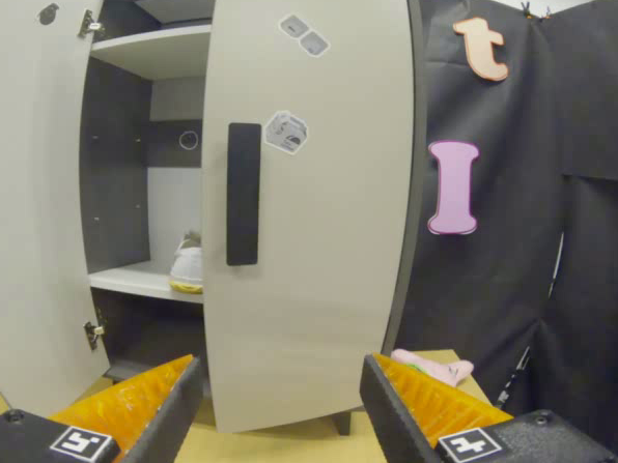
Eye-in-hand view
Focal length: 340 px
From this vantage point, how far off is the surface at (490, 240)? 37.4 inches
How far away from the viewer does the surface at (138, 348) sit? 22.6 inches
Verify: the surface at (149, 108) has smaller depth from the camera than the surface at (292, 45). no
